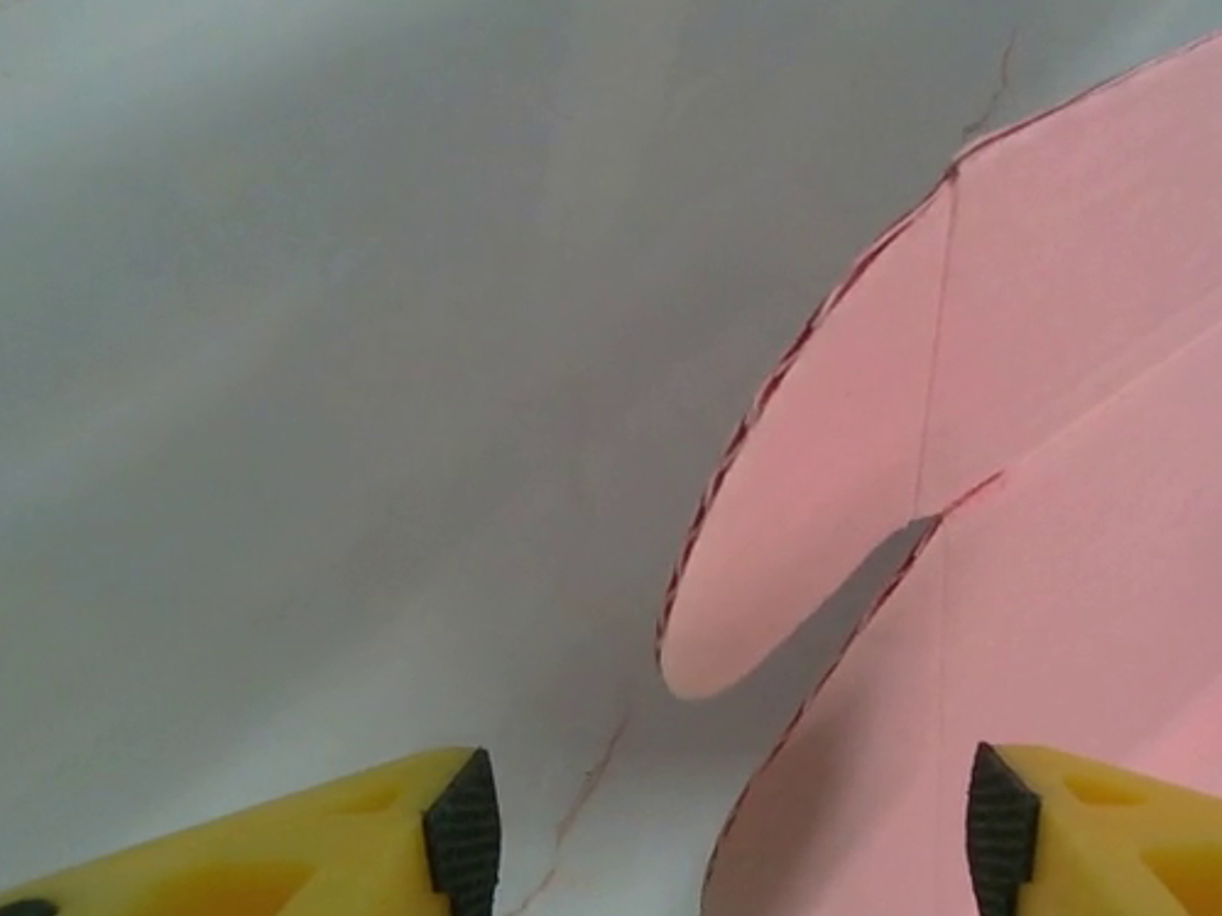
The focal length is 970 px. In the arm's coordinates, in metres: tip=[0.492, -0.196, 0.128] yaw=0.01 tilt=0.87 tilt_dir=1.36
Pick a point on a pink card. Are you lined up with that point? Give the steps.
Pink card: at (1176, 334)
Spot straight below the gripper: (602, 814)
Gap right in the picture ≈ 0.047 m
Gap up in the picture ≈ 0.047 m
Picture right, in the arm's axes = (cos(yaw), sin(yaw)) = (cos(0.01), sin(0.01)) = (1.000, 0.010)
Picture up, in the arm's axes = (-sin(yaw), cos(yaw)) = (-0.010, 1.000)
Move = gap right * picture right + gap up * picture up = 0.047 * (1.000, 0.010) + 0.047 * (-0.010, 1.000) = (0.047, 0.047) m
Goal = tip + move = (0.492, -0.196) + (0.047, 0.047) = (0.539, -0.149) m
Length of the move = sqrt(0.047^2 + 0.047^2) = 0.066 m
Lined up (within 0.02 m)? 0.066 >= 0.02, so no
